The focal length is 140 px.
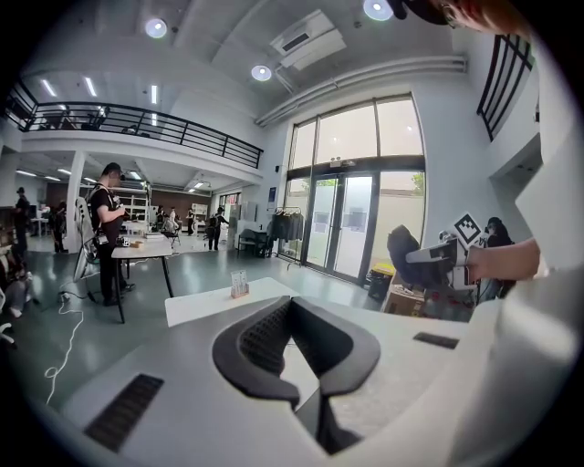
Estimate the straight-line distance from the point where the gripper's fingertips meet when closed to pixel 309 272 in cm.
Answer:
338.0

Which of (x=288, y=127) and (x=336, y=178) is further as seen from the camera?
(x=288, y=127)

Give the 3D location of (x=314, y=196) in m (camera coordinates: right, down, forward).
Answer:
(0.682, -0.918, 3.604)

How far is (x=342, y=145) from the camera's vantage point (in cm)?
306.7

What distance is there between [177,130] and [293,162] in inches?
139.57

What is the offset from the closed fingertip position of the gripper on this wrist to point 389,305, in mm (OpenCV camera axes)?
(1327, 943, 1351)

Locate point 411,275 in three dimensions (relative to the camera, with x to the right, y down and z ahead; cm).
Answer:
(27.7, 10.3, 24.3)

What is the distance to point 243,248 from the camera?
178.29 inches

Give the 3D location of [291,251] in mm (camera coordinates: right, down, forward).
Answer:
(76, 617, 4040)

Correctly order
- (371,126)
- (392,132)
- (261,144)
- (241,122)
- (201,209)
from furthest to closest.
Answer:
(201,209) > (261,144) > (241,122) > (371,126) > (392,132)

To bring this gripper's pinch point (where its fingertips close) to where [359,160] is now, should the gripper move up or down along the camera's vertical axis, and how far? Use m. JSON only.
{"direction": "up", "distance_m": 1.698}

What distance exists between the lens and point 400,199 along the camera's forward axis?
228.1cm

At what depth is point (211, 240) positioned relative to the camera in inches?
178.38

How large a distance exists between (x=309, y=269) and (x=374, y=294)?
5.553ft

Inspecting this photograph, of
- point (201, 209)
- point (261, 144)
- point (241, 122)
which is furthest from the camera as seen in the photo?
point (201, 209)

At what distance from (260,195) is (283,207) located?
1240 millimetres

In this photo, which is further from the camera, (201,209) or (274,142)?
(201,209)

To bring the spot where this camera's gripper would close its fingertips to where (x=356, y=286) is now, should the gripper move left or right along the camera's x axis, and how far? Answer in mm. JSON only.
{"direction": "right", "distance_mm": 1423}

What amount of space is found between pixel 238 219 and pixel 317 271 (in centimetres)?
331.9

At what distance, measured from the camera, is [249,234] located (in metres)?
4.148

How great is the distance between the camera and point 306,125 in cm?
389.0

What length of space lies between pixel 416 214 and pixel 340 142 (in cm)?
249.1

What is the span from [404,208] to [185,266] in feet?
15.412

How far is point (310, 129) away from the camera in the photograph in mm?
3758

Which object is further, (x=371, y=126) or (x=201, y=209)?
(x=201, y=209)

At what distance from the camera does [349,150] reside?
116.62 inches

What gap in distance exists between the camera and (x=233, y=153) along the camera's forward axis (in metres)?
4.004
